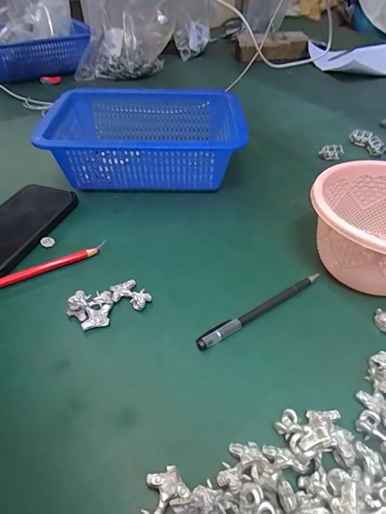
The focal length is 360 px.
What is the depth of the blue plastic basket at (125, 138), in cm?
51.3
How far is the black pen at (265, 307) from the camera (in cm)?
34.4
